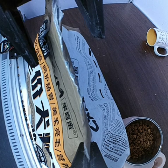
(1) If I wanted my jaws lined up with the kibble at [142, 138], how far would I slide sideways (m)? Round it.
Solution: 0.15m right
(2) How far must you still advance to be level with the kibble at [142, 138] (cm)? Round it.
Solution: 13cm
